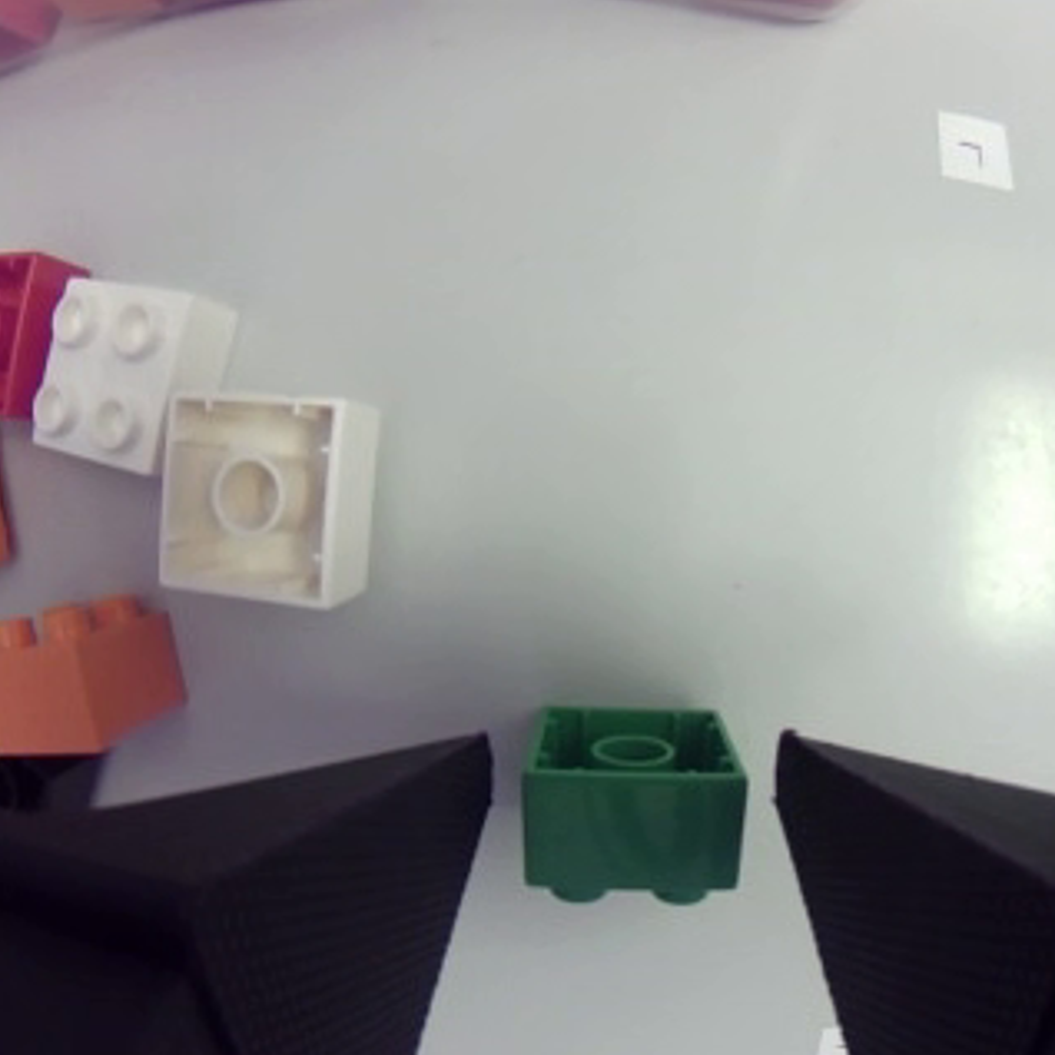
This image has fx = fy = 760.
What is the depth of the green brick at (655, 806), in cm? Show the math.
Physical size: about 3.4 cm
Endpoints: (522, 806), (744, 806)
Size in pixels = 744 - 522 = 222 px
Distance = focal length * physical size / size in pixels = 760 * 3.4 / 222 = 11.6 cm
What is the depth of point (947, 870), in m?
0.064
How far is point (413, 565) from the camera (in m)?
0.128
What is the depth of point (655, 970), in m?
0.138
